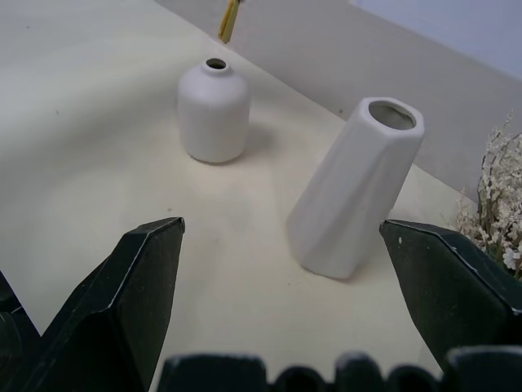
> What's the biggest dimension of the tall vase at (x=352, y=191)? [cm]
15.1
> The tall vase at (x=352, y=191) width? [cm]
5.9
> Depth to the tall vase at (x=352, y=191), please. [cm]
22.2
